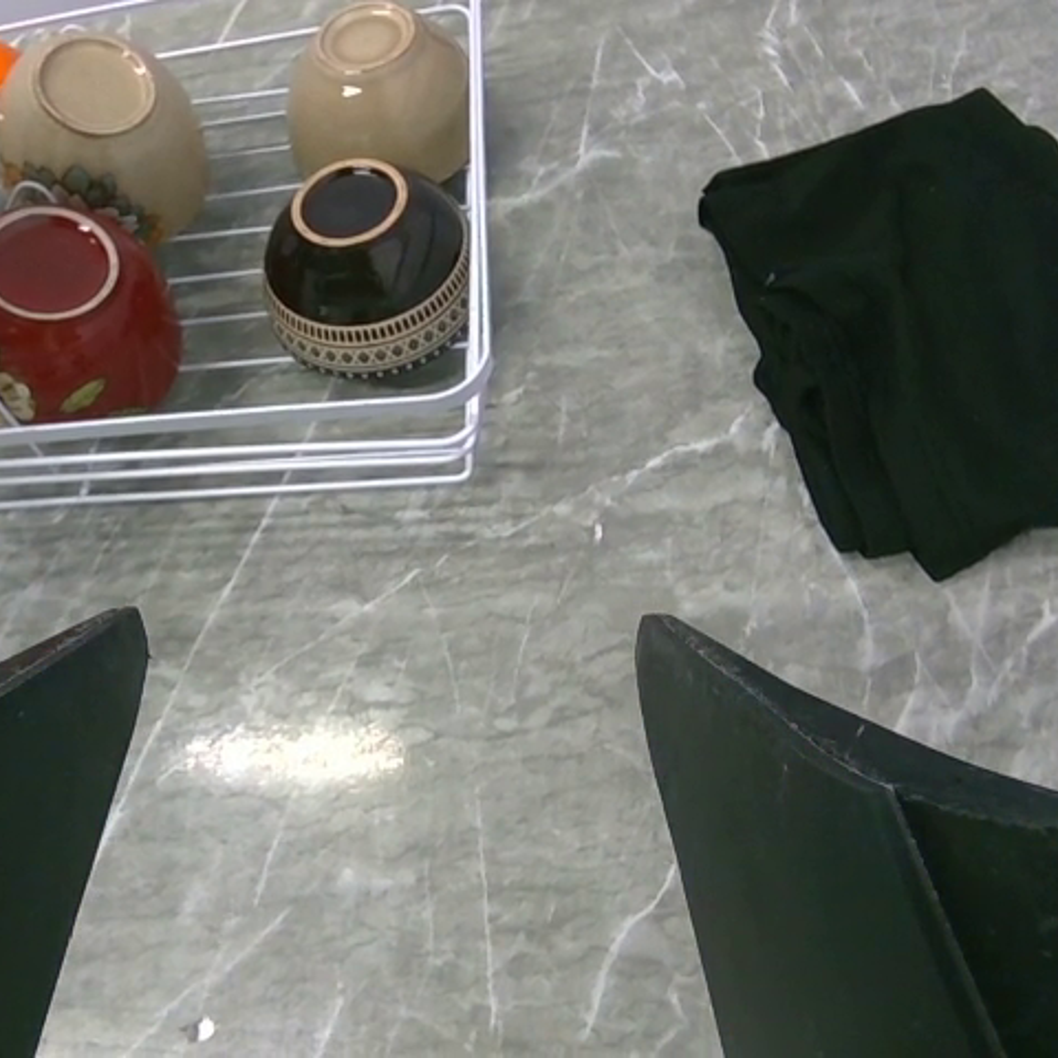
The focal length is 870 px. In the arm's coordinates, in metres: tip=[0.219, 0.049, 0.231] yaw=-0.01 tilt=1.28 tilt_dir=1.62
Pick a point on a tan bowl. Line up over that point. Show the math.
Tan bowl: pixel (93, 122)
Spot straight below the gripper: (527, 784)
Offset right in the picture ~ -0.186 m
Offset up in the picture ~ 0.305 m
Picture right, in the arm's axes = (cos(yaw), sin(yaw)) = (cos(-0.01), sin(-0.01)) = (1.000, -0.010)
Picture up, in the arm's axes = (-sin(yaw), cos(yaw)) = (0.010, 1.000)
Move = offset right * picture right + offset up * picture up = -0.186 * (1.000, -0.010) + 0.305 * (0.010, 1.000) = (-0.183, 0.307) m
New position = tip + move = (0.219, 0.049) + (-0.183, 0.307) = (0.036, 0.356) m
Distance to move = sqrt((-0.183)**2 + 0.307**2) = 0.357 m
Lined up already (within 0.02 m)? 0.357 >= 0.02, so no
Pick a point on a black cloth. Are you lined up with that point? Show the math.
Black cloth: pixel (915, 258)
Spot straight below the gripper: (527, 784)
Offset right in the picture ~ 0.188 m
Offset up in the picture ~ 0.220 m
Picture right, in the arm's axes = (cos(yaw), sin(yaw)) = (cos(-0.01), sin(-0.01)) = (1.000, -0.010)
Picture up, in the arm's axes = (-sin(yaw), cos(yaw)) = (0.010, 1.000)
Move = offset right * picture right + offset up * picture up = 0.188 * (1.000, -0.010) + 0.220 * (0.010, 1.000) = (0.190, 0.218) m
New position = tip + move = (0.219, 0.049) + (0.190, 0.218) = (0.409, 0.267) m
Distance to move = sqrt(0.190**2 + 0.218**2) = 0.289 m
Lined up (within 0.02 m)? 0.289 >= 0.02, so no
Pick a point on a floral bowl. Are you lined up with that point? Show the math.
Floral bowl: pixel (58, 320)
Spot straight below the gripper: (527, 784)
Offset right in the picture ~ -0.181 m
Offset up in the picture ~ 0.184 m
Picture right, in the arm's axes = (cos(yaw), sin(yaw)) = (cos(-0.01), sin(-0.01)) = (1.000, -0.010)
Picture up, in the arm's axes = (-sin(yaw), cos(yaw)) = (0.010, 1.000)
Move = offset right * picture right + offset up * picture up = -0.181 * (1.000, -0.010) + 0.184 * (0.010, 1.000) = (-0.179, 0.186) m
New position = tip + move = (0.219, 0.049) + (-0.179, 0.186) = (0.040, 0.235) m
Distance to move = sqrt((-0.179)**2 + 0.186**2) = 0.258 m
Lined up (within 0.02 m)? 0.258 >= 0.02, so no
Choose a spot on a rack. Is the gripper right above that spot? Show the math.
Rack: pixel (239, 446)
Spot straight below the gripper: (527, 784)
Offset right in the picture ~ -0.136 m
Offset up in the picture ~ 0.167 m
Picture right, in the arm's axes = (cos(yaw), sin(yaw)) = (cos(-0.01), sin(-0.01)) = (1.000, -0.010)
Picture up, in the arm's axes = (-sin(yaw), cos(yaw)) = (0.010, 1.000)
Move = offset right * picture right + offset up * picture up = -0.136 * (1.000, -0.010) + 0.167 * (0.010, 1.000) = (-0.134, 0.168) m
New position = tip + move = (0.219, 0.049) + (-0.134, 0.168) = (0.085, 0.217) m
Distance to move = sqrt((-0.134)**2 + 0.168**2) = 0.215 m
Lined up (within 0.02 m)? 0.215 >= 0.02, so no
